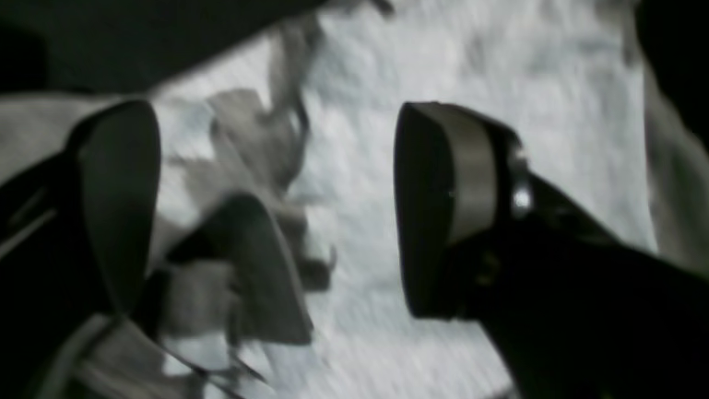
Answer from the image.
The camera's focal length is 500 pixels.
From where this photo was taken, how far away is the white cloth seen at 518,68 (millimeters)? Answer: 206
Order the spot at pixel 434,369 and the spot at pixel 293,170 by distance to the camera: which is closest? Answer: spot at pixel 293,170
What's the range from the camera to the spot at pixel 142,180 (millimeters)? Answer: 95
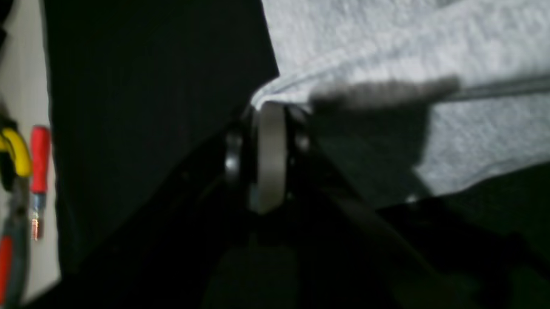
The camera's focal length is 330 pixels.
From where this photo was taken, how far away is the spot at pixel 200,126 (millimeters)? Answer: 262
Order the spot at pixel 412,5 and the spot at pixel 535,195 by distance to the camera: which is closest? Answer: spot at pixel 535,195
What's the range from the camera to the spot at pixel 122,180 (millimeters)? Answer: 312
